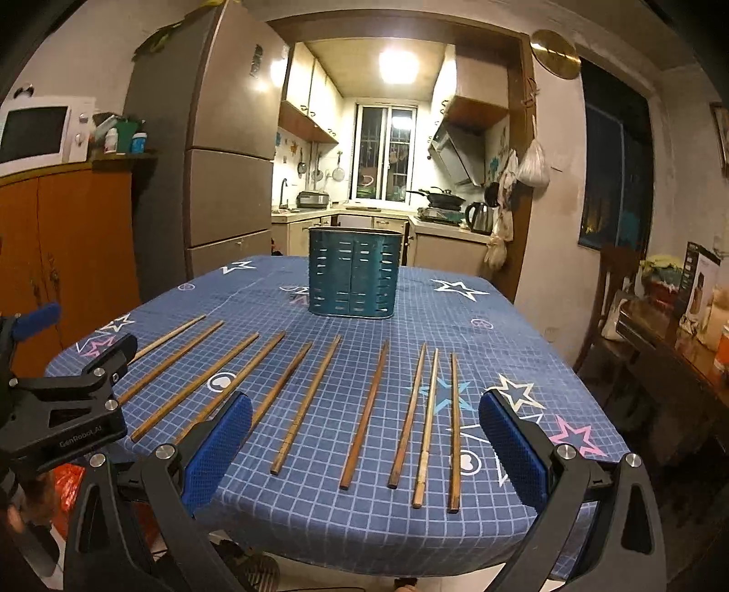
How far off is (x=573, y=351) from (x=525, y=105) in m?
1.506

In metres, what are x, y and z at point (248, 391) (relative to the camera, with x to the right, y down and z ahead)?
(-0.119, 0.085, 0.266)

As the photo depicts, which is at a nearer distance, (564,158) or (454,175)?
(564,158)

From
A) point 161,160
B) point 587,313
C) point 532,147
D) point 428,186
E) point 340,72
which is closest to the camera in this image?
point 161,160

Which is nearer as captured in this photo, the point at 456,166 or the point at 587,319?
the point at 587,319

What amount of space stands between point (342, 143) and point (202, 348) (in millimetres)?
3505

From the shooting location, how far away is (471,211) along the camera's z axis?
1675 millimetres

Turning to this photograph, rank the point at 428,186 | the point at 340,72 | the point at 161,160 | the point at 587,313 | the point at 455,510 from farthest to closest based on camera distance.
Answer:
the point at 428,186 → the point at 340,72 → the point at 587,313 → the point at 161,160 → the point at 455,510

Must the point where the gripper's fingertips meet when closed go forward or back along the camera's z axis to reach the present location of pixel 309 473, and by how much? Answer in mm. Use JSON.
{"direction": "forward", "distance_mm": 54}

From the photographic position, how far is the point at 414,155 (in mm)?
3152

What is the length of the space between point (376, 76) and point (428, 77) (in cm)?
55.4

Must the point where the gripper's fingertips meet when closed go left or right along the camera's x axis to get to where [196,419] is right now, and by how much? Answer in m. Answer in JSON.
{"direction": "left", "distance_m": 0.152}

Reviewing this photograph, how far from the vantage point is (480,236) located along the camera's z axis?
5.113 feet

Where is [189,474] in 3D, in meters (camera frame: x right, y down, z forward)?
(-0.049, 0.047, 0.058)

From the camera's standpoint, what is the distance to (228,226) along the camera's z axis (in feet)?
3.224

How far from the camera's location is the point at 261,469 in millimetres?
180

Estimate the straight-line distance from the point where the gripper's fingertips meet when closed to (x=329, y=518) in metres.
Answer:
0.106

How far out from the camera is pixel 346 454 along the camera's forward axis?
0.674ft

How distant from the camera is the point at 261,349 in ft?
1.146

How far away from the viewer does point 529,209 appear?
47.18 inches

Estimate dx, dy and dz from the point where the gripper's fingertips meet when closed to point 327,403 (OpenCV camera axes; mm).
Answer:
(-36, 56, 135)

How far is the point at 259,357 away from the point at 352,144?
3528 millimetres

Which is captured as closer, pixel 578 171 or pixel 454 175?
pixel 578 171

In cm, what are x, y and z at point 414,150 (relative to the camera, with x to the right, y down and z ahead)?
(65.3, -202.9, 312.9)

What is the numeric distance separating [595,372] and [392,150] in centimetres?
329.5

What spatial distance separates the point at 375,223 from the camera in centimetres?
302.7

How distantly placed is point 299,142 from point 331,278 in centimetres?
308.7
